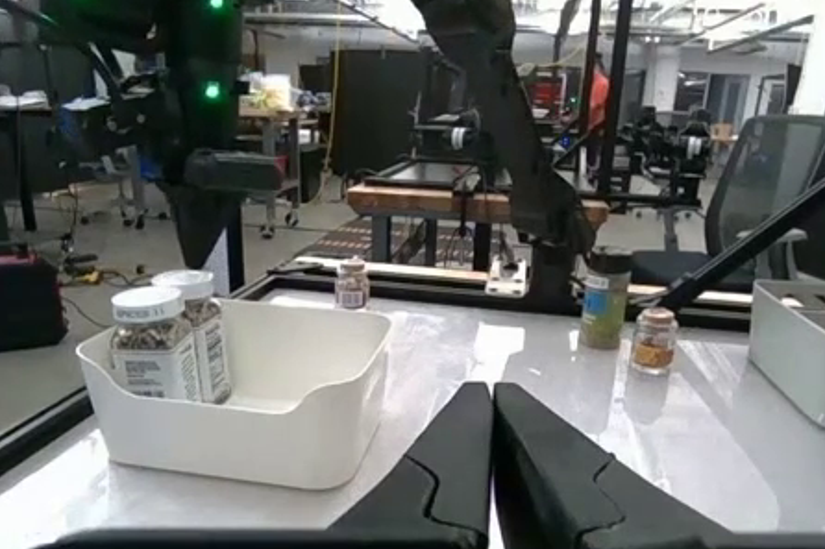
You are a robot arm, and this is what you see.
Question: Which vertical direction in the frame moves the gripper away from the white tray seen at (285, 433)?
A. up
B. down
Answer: A

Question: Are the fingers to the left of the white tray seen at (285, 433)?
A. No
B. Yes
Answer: A

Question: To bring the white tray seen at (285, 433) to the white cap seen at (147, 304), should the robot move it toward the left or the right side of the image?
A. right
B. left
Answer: B

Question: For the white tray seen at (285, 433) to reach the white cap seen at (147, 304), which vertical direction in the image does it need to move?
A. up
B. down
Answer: A

